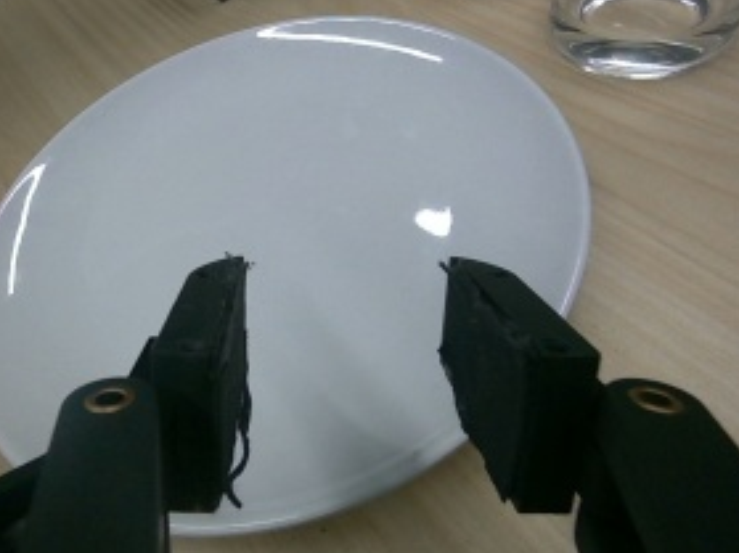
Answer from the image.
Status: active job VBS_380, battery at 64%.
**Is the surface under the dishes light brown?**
Yes, it's light brown.

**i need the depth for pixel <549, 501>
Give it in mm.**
77 mm from the camera.

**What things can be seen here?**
A plate, a clear glass, a wooden surface and black gripper fingers.

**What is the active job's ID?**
The active job's ID is VBS_380.

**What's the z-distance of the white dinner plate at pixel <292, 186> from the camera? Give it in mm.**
210 mm from the camera.

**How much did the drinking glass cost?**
The photo doesn't show what the glass cost, so I can't tell.

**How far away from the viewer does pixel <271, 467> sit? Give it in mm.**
Depth: 144 mm.

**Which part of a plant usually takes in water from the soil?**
The roots usually take in water from the soil.

